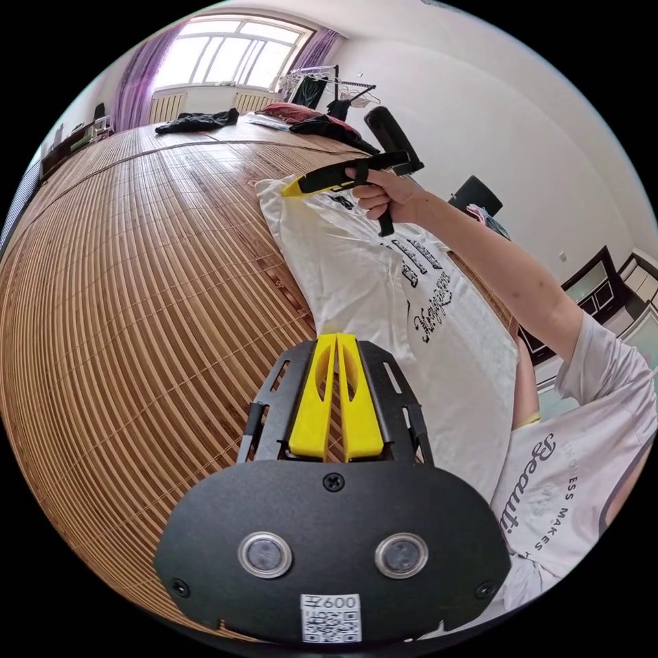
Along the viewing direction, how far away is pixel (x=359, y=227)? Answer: approximately 58.0 cm
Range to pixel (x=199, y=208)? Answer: approximately 34.8 cm
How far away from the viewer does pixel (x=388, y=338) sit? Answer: approximately 39.5 cm
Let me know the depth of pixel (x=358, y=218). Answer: approximately 61.7 cm
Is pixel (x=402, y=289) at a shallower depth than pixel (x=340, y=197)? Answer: yes
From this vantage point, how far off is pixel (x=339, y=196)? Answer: approximately 64.4 cm
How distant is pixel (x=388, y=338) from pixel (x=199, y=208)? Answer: approximately 55.2 cm
